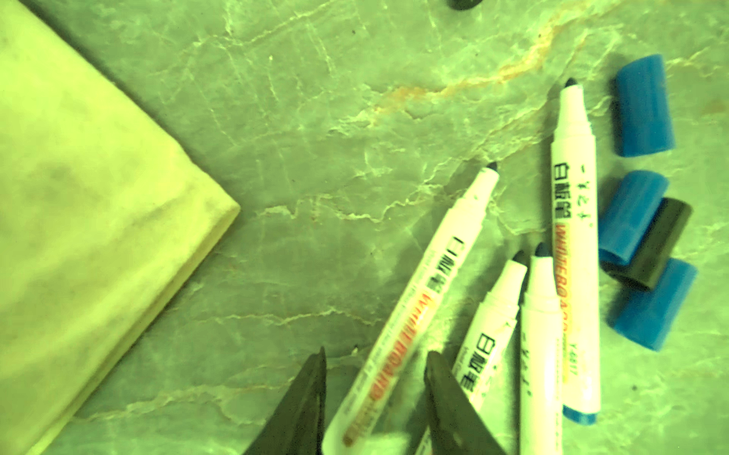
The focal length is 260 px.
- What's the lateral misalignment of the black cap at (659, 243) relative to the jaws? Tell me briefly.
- Best guess: 113 mm to the right.
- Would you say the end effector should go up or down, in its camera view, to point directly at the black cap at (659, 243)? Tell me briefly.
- The gripper should go up.
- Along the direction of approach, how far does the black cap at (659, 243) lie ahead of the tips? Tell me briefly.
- 22 mm from the fingertips.
